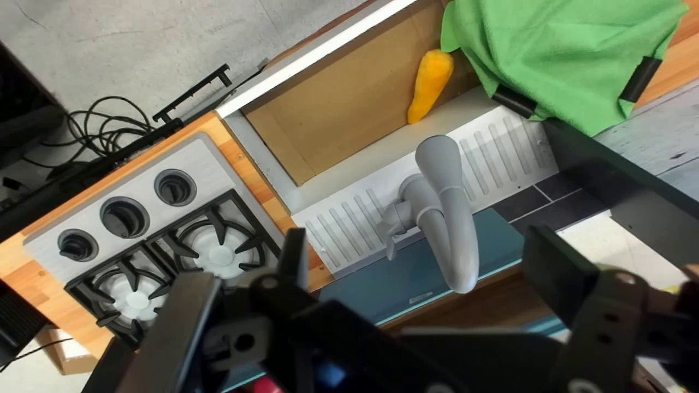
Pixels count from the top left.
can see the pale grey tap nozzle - Yes.
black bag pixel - No black bag in this image.
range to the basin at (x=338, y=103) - 549 mm.
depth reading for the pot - No pot in view.
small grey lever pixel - (x=394, y=220)
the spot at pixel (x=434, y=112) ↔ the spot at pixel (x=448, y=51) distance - 88 mm.
